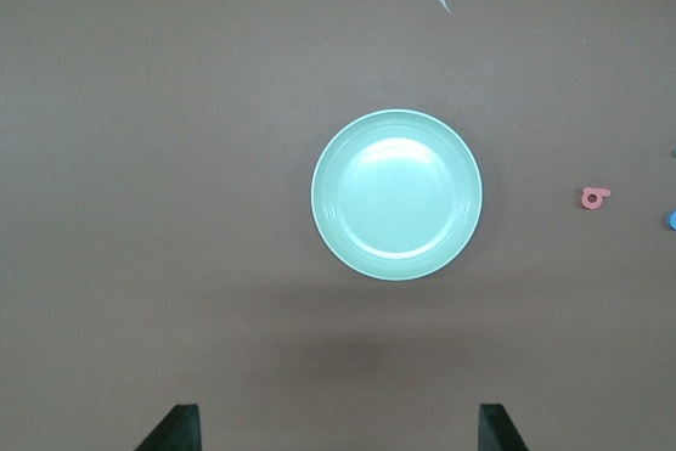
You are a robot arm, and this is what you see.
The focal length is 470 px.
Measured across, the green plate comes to 20 cm.
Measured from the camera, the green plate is 57 cm away.
